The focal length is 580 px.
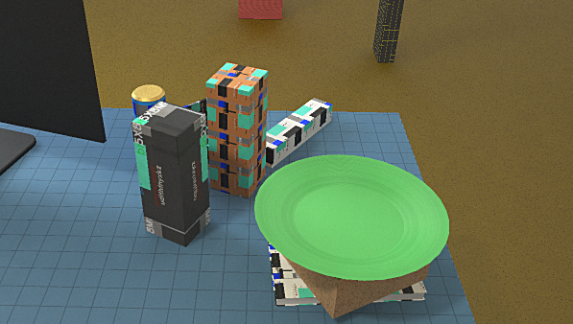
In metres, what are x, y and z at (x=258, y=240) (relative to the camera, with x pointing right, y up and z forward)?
(-0.041, -0.114, 0.839)

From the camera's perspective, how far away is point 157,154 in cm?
74.3

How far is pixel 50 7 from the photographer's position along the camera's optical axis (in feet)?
2.473

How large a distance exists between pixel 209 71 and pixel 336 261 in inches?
92.07

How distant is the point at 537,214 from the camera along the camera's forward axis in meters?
2.095

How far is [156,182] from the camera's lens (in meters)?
0.773

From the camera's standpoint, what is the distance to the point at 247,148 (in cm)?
85.8

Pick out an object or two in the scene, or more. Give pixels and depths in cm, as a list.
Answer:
- plate (351, 217): 75.7 cm
- box (237, 128): 84.5 cm

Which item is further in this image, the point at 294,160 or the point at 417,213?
the point at 294,160

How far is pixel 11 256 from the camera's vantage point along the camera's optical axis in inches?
30.96

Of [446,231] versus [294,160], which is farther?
[294,160]

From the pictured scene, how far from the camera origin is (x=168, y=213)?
0.796 metres

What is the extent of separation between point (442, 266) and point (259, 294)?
26.0 cm

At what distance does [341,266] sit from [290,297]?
0.329 ft

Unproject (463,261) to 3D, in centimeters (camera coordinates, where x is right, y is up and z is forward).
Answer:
(56.3, -31.8, 188.3)

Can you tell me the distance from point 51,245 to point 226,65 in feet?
1.207

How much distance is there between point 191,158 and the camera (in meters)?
0.758
